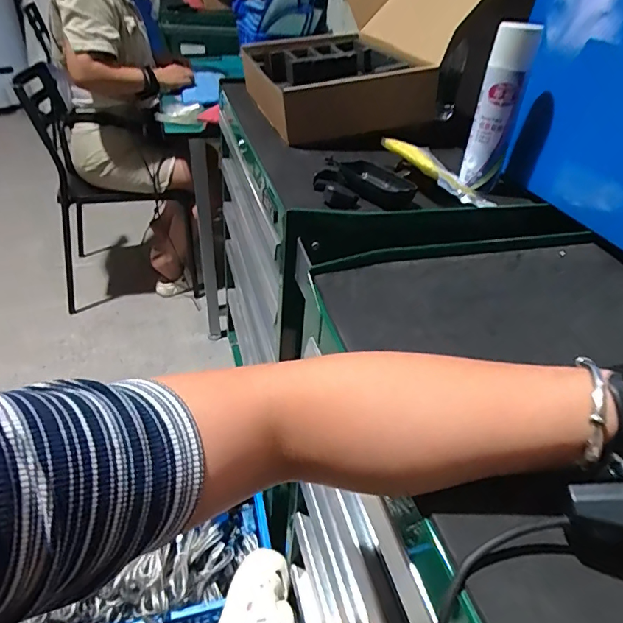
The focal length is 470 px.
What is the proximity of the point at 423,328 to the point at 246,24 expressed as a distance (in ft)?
6.078

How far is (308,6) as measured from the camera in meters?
1.576

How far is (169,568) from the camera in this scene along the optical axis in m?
0.827

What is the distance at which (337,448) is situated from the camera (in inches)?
9.69

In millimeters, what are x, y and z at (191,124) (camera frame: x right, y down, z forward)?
(-309, -481, 1201)

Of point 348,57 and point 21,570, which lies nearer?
point 21,570

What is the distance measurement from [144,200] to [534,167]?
4.621 ft

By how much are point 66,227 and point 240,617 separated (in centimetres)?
165.7

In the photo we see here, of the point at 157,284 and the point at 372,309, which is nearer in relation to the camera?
the point at 372,309

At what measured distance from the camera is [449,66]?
815 mm

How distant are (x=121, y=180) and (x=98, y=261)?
0.678 metres

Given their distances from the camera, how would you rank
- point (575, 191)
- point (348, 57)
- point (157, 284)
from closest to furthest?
point (575, 191)
point (348, 57)
point (157, 284)

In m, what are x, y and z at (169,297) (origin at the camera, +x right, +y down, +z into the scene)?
(-0.591, -0.056, 1.932)

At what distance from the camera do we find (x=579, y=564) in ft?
0.800

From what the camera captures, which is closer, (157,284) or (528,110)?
(528,110)

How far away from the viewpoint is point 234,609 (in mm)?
688

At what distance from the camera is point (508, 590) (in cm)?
23.1

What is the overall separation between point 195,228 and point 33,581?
5.367 ft

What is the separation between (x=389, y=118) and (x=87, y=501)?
78.8cm

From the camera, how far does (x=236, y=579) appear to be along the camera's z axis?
2.424 feet

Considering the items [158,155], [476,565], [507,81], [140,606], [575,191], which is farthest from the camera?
[158,155]

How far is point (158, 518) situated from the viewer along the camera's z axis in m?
0.219

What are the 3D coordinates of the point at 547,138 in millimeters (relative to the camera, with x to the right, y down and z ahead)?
(317, -232, 625)
